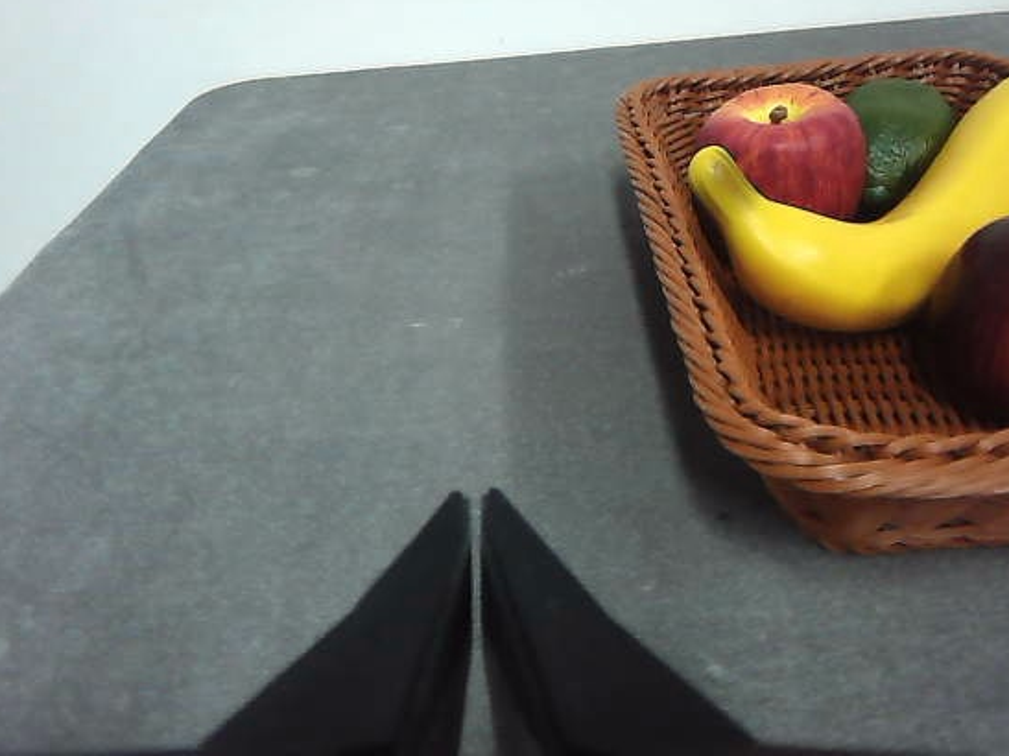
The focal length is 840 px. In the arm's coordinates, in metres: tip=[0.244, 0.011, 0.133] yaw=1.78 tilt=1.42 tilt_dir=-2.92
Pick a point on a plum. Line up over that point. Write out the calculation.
Plum: at (1002, 316)
Where the gripper would land: below the picture
Error right in the picture ≈ 0.153 m
Error up in the picture ≈ 0.129 m
Picture right, in the arm's axes = (cos(yaw), sin(yaw)) = (cos(1.78), sin(1.78)) = (-0.208, 0.978)
Picture up, in the arm's axes = (-sin(yaw), cos(yaw)) = (-0.978, -0.208)
Move = error right × picture right + error up × picture up = 0.153 × (-0.208, 0.978) + 0.129 × (-0.978, -0.208) = (-0.158, 0.123) m
Goal = tip + move = (0.244, 0.011) + (-0.158, 0.123) = (0.086, 0.134) m
Distance to move = √((-0.158)² + 0.123²) = 0.200 m
Lined up before the move (within 0.02 m)? 0.200 ≥ 0.02, so no
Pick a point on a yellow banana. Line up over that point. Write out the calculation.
Yellow banana: at (878, 231)
Where the gripper would land: below the picture
Error right in the picture ≈ 0.139 m
Error up in the picture ≈ 0.183 m
Picture right, in the arm's axes = (cos(yaw), sin(yaw)) = (cos(1.78), sin(1.78)) = (-0.208, 0.978)
Picture up, in the arm's axes = (-sin(yaw), cos(yaw)) = (-0.978, -0.208)
Move = error right × picture right + error up × picture up = 0.139 × (-0.208, 0.978) + 0.183 × (-0.978, -0.208) = (-0.208, 0.098) m
Goal = tip + move = (0.244, 0.011) + (-0.208, 0.098) = (0.036, 0.109) m
Distance to move = √((-0.208)² + 0.098²) = 0.230 m
Lined up before the move (within 0.02 m)? 0.230 ≥ 0.02, so no
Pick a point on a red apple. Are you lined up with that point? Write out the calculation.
Red apple: at (786, 146)
Where the gripper would land: below the picture
Error right in the picture ≈ 0.117 m
Error up in the picture ≈ 0.223 m
Picture right, in the arm's axes = (cos(yaw), sin(yaw)) = (cos(1.78), sin(1.78)) = (-0.208, 0.978)
Picture up, in the arm's axes = (-sin(yaw), cos(yaw)) = (-0.978, -0.208)
Move = error right × picture right + error up × picture up = 0.117 × (-0.208, 0.978) + 0.223 × (-0.978, -0.208) = (-0.242, 0.068) m
Goal = tip + move = (0.244, 0.011) + (-0.242, 0.068) = (0.002, 0.079) m
Distance to move = √((-0.242)² + 0.068²) = 0.251 m
Lined up (within 0.02 m)? 0.251 ≥ 0.02, so no
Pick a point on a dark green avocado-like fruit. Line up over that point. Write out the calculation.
Dark green avocado-like fruit: at (901, 135)
Where the gripper would land: below the picture
Error right in the picture ≈ 0.179 m
Error up in the picture ≈ 0.260 m
Picture right, in the arm's axes = (cos(yaw), sin(yaw)) = (cos(1.78), sin(1.78)) = (-0.208, 0.978)
Picture up, in the arm's axes = (-sin(yaw), cos(yaw)) = (-0.978, -0.208)
Move = error right × picture right + error up × picture up = 0.179 × (-0.208, 0.978) + 0.260 × (-0.978, -0.208) = (-0.292, 0.121) m
Goal = tip + move = (0.244, 0.011) + (-0.292, 0.121) = (-0.048, 0.132) m
Distance to move = √((-0.292)² + 0.121²) = 0.316 m
Lined up before the move (within 0.02 m)? 0.316 ≥ 0.02, so no
